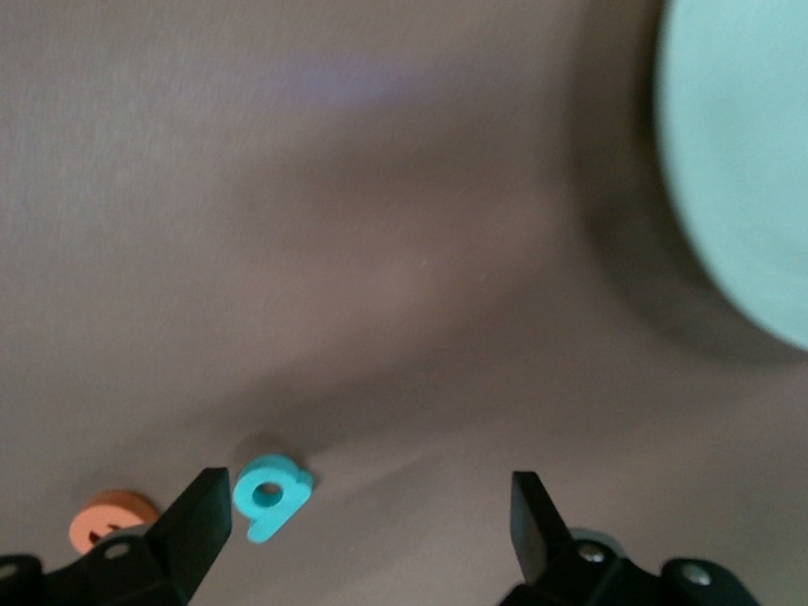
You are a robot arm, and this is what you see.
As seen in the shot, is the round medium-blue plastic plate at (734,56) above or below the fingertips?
above
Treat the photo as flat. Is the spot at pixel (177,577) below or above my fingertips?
below
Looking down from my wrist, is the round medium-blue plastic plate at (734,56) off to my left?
no
